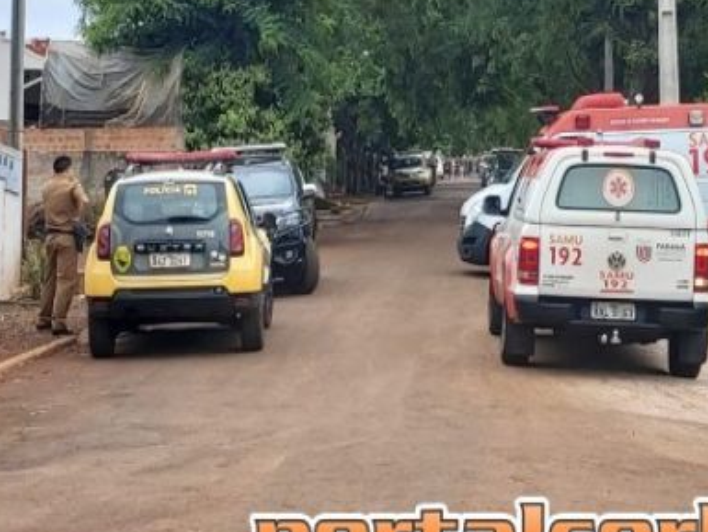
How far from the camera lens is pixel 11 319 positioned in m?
17.1

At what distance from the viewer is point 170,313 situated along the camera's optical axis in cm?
1398

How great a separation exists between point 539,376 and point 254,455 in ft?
14.6

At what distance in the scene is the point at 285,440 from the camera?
966 cm

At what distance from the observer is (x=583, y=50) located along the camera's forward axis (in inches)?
1480

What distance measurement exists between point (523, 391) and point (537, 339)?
11.8ft

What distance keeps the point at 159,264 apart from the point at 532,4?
24819 millimetres

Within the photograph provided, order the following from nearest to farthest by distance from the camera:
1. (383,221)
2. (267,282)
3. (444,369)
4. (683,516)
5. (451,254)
(683,516), (444,369), (267,282), (451,254), (383,221)

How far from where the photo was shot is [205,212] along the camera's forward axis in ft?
46.7

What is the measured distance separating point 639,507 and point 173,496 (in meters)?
2.46

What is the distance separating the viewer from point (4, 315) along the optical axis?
17527 millimetres

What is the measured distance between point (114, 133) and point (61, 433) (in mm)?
22919

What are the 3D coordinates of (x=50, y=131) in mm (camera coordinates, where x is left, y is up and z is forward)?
(6609, 2926, 32748)

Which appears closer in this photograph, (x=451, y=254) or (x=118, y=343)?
(x=118, y=343)

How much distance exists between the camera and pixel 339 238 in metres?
34.7

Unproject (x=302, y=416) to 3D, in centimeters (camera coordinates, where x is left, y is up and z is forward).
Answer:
(37, -108, 1068)

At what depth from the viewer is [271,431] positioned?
10058 mm

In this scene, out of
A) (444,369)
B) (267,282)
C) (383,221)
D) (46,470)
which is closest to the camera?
(46,470)

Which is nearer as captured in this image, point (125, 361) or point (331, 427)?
point (331, 427)

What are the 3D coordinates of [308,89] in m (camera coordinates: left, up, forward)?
(1.01, 3.87, 32.73)

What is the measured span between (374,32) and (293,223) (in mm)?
19592

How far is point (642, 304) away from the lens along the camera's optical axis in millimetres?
12987

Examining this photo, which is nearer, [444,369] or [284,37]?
[444,369]
